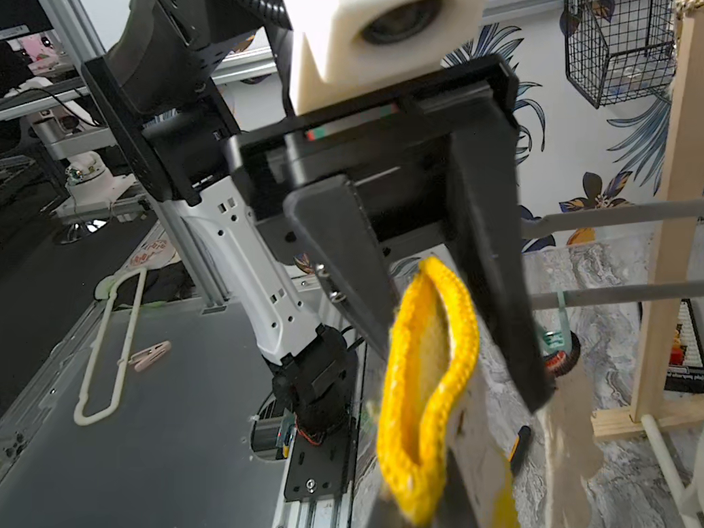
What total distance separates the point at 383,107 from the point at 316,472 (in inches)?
20.52

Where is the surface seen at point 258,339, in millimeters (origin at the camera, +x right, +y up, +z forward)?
(-98, -76, 547)

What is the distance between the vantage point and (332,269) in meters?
0.148

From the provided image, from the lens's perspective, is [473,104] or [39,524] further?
[39,524]

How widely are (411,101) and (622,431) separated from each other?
19.91 inches

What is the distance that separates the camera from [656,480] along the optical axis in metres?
0.460

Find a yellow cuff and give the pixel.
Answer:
(430, 380)

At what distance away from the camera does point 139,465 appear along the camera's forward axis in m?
0.690

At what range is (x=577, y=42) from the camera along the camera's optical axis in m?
0.587

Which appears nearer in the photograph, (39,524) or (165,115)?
(165,115)

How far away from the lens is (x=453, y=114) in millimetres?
151

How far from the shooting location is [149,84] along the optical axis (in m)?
0.369

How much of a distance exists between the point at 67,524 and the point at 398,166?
2.267 ft

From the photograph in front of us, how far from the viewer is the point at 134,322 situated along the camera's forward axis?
0.922m

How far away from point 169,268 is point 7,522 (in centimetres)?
44.7

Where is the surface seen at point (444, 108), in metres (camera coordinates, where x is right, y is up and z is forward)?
(0.033, 0.051, 0.152)

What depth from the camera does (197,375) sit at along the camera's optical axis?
783 mm

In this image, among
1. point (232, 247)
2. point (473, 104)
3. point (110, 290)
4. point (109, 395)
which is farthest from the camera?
point (110, 290)
